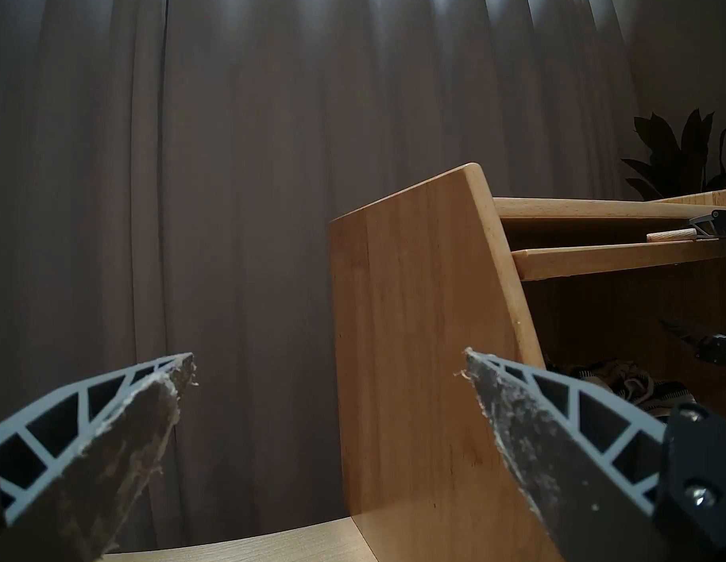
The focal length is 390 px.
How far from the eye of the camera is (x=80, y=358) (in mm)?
812

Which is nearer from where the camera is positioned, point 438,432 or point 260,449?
point 438,432

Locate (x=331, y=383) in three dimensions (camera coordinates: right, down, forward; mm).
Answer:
(-79, 273, 1026)

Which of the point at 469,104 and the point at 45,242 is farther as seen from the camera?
the point at 469,104

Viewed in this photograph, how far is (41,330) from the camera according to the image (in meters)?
0.784

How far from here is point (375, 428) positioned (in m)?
0.389

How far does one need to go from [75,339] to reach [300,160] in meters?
0.717

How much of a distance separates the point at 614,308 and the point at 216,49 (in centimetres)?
109.7

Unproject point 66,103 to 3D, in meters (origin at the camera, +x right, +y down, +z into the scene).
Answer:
(-0.732, -0.434, 0.804)

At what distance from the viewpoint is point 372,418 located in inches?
15.59

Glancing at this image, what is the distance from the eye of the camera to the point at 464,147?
1237 millimetres

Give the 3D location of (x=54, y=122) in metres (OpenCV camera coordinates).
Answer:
(-0.754, -0.381, 0.795)

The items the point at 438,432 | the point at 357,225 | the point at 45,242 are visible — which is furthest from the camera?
the point at 45,242

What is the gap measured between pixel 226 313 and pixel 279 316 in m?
0.131

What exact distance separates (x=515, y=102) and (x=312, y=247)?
915mm

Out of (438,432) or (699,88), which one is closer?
(438,432)

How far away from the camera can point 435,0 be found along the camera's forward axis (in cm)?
124.8

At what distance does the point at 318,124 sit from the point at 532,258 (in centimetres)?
96.9

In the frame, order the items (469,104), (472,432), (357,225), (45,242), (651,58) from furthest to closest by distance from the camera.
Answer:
(651,58), (469,104), (45,242), (357,225), (472,432)

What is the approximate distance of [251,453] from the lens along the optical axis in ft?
3.084

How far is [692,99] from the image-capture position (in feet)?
4.487

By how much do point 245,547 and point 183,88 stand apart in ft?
3.318

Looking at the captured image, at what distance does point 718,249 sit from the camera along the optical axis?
300mm
